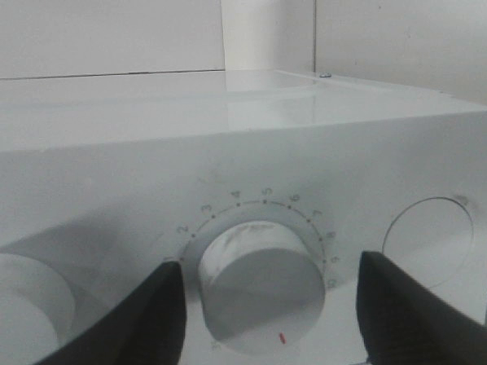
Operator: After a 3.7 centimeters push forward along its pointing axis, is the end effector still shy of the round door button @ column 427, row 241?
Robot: No
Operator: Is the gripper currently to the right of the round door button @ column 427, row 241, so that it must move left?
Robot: No
